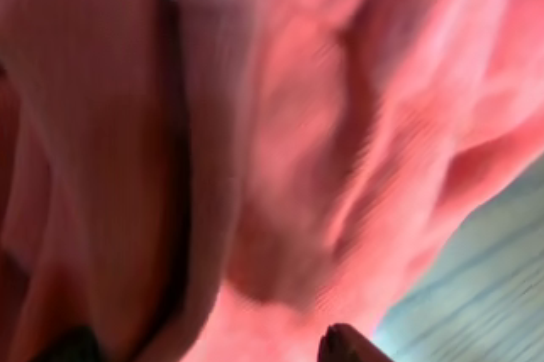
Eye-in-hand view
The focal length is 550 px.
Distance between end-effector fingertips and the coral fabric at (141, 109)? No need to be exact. 4 cm
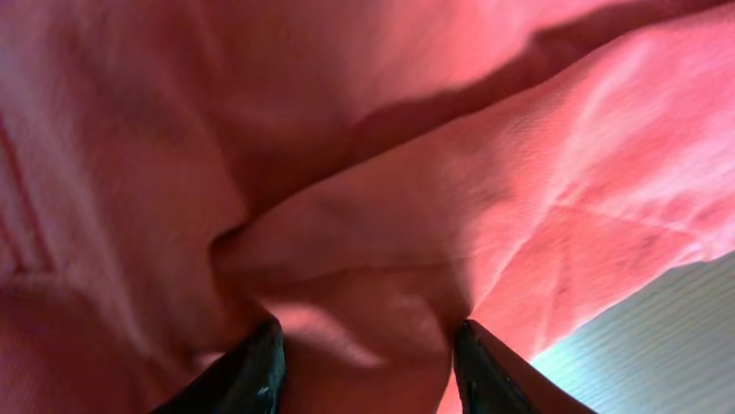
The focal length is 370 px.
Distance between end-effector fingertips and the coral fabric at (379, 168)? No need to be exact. 4 cm
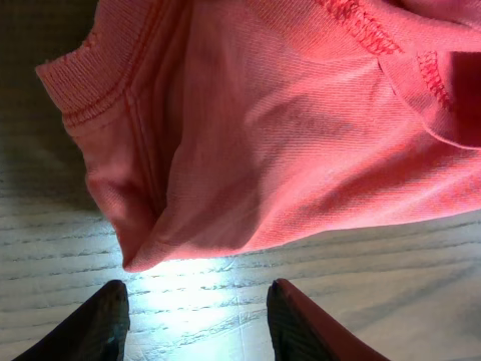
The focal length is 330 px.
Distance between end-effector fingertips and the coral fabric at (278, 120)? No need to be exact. 6 cm
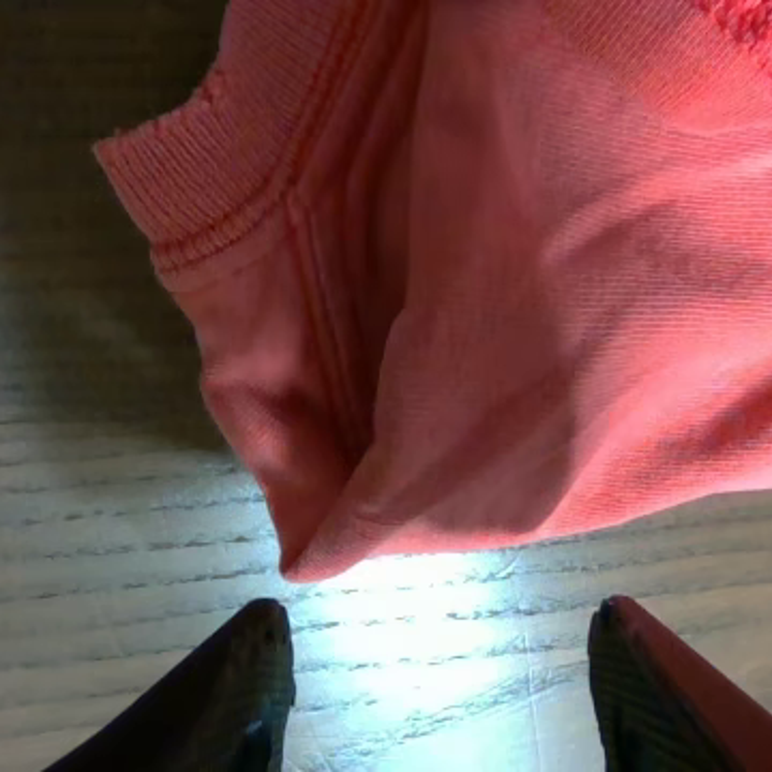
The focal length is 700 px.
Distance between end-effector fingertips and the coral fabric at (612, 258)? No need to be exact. 6 cm
